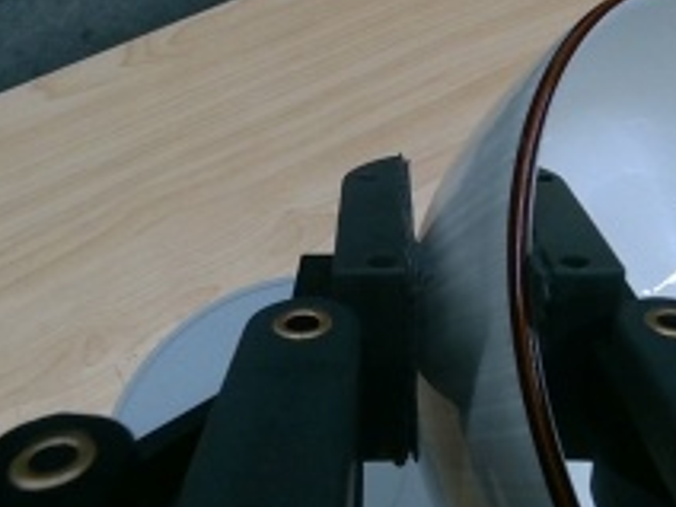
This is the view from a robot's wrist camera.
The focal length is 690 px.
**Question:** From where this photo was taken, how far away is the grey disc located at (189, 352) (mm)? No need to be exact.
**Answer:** about 296 mm

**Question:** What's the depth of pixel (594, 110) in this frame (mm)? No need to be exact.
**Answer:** about 159 mm

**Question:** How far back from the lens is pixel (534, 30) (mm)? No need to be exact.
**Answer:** about 384 mm

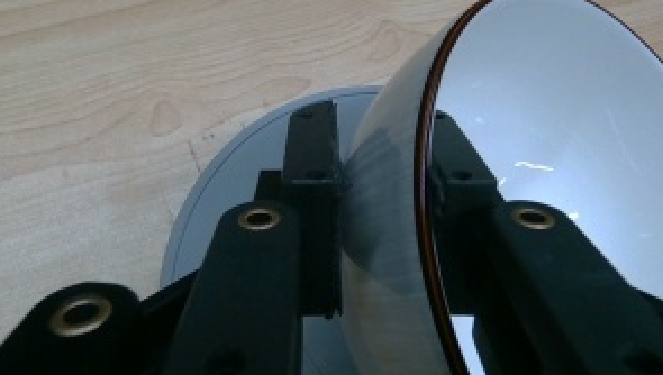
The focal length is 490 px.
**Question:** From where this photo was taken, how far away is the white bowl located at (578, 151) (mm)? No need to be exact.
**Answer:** about 174 mm

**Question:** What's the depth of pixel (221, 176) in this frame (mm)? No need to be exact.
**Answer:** about 167 mm

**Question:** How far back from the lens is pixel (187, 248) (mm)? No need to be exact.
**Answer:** about 156 mm

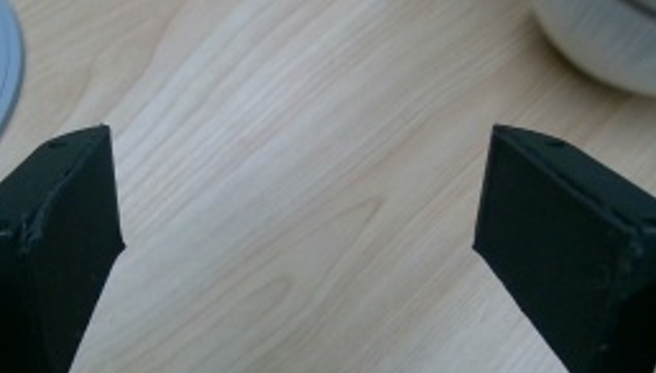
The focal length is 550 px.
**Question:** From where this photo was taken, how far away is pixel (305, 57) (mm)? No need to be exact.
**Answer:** about 247 mm

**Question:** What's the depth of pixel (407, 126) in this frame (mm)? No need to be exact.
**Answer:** about 237 mm

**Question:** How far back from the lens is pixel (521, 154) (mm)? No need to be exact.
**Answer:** about 100 mm

